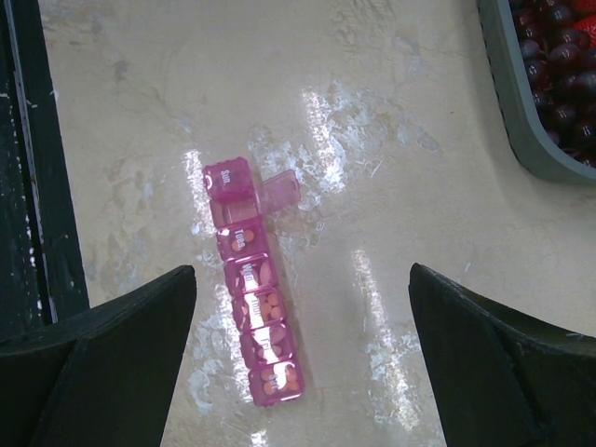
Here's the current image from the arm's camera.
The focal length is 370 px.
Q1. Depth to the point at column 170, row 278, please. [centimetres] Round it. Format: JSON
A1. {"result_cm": 12}

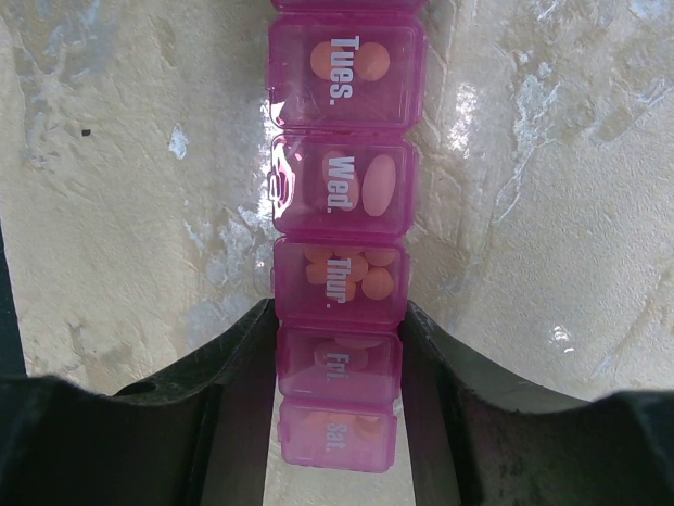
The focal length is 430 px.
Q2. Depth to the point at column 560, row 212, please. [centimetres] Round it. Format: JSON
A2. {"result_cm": 13}

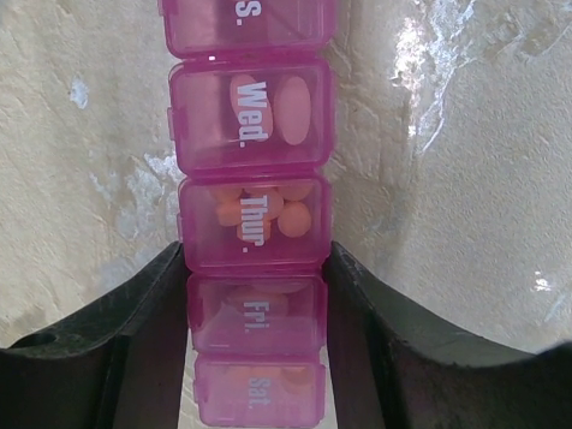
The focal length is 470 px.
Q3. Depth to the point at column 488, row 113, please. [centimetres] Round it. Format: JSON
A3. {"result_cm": 14}

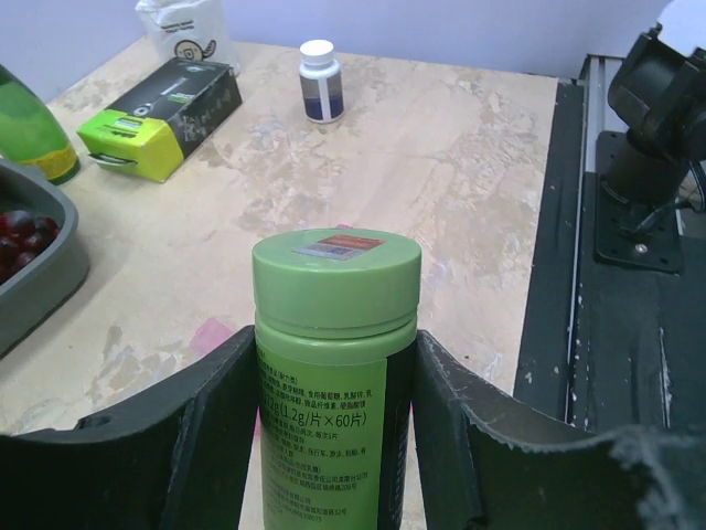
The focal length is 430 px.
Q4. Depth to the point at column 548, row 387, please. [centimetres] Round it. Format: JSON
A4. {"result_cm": 32}

